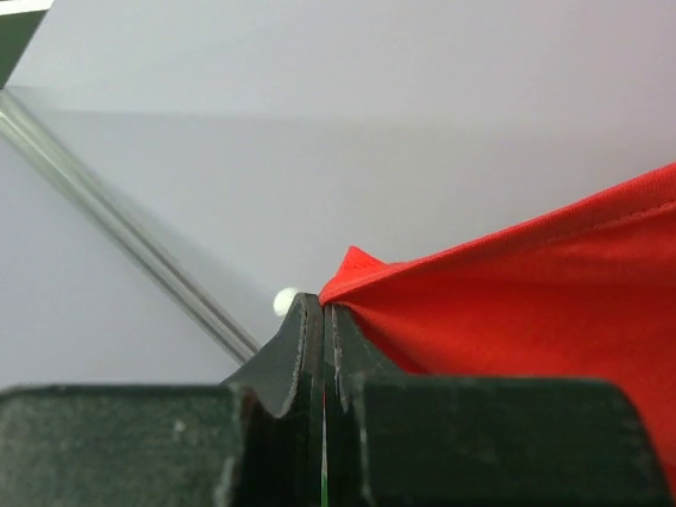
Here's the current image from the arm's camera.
The distance from the camera to the spot at (444, 11) is 40.0 centimetres.
The distance from the camera to the spot at (47, 296) is 53.3 centimetres.
The distance from the camera to the spot at (205, 348) is 63.8 centimetres.
The distance from the camera to the spot at (320, 317) is 11.8 centimetres.
The distance from the camera to the spot at (145, 113) is 53.4 centimetres.
